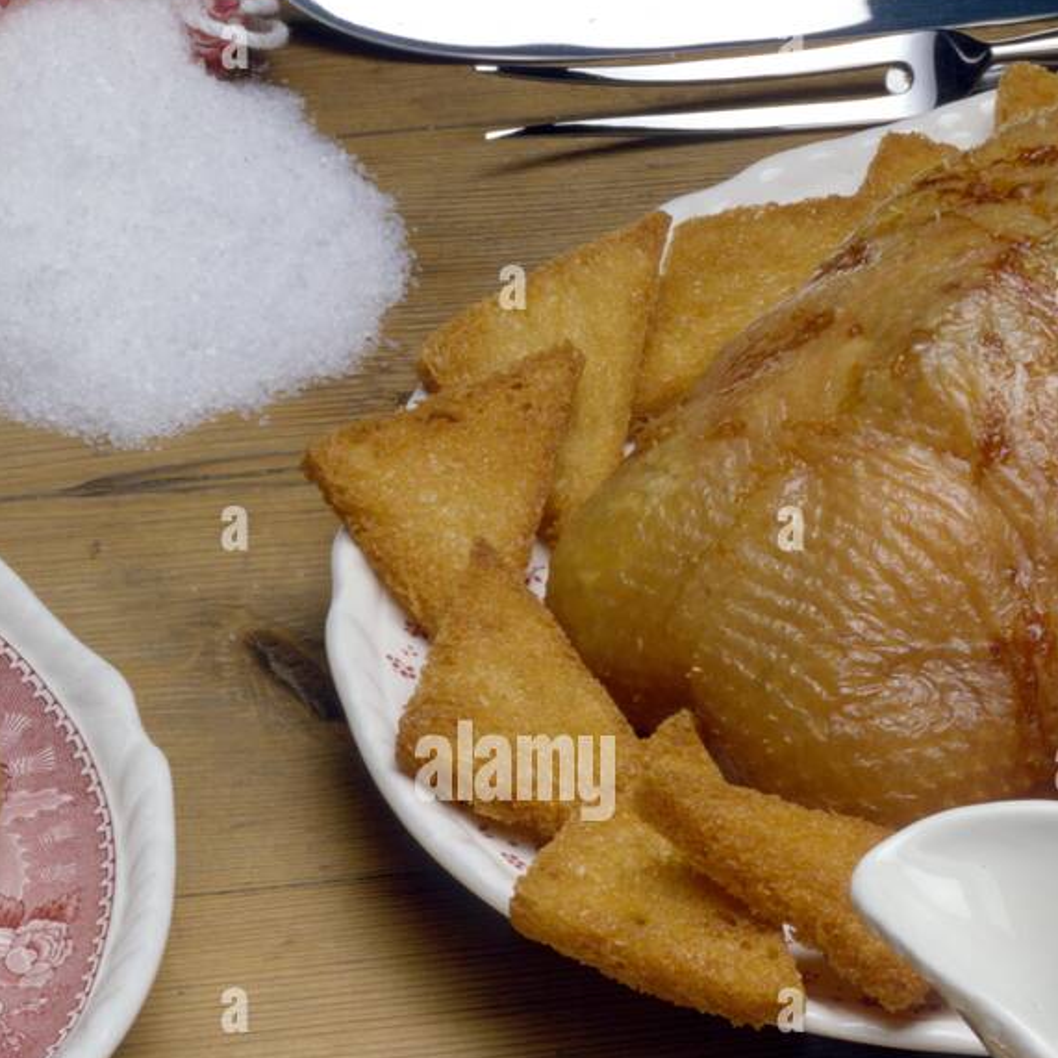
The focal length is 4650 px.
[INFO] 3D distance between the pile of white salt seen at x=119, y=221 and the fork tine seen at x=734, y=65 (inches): 6
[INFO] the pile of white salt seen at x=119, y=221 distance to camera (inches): 39
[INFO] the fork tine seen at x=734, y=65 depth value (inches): 41
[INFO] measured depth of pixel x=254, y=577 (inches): 36
